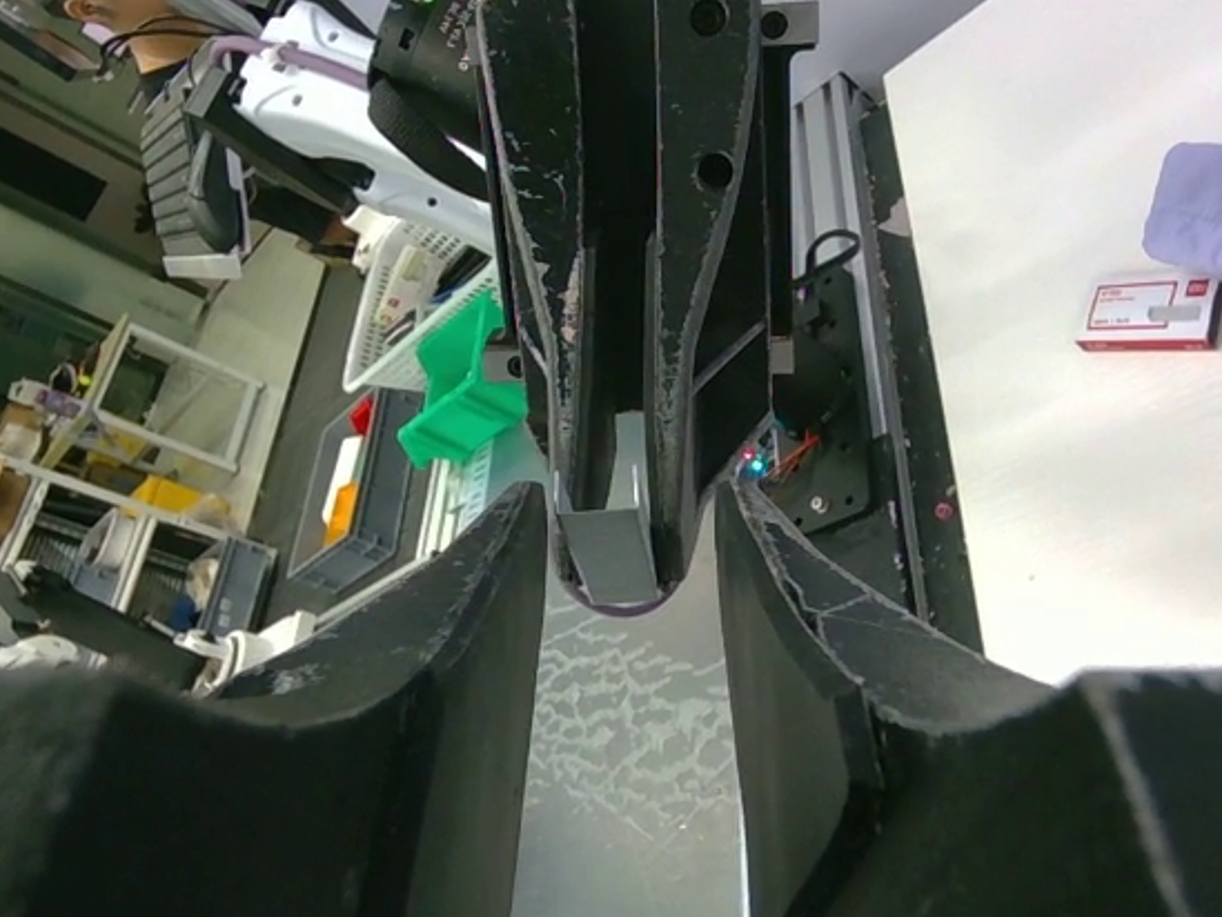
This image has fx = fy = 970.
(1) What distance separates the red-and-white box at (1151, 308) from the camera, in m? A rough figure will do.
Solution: 0.49 m.
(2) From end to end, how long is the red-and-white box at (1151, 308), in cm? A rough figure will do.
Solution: 6 cm.
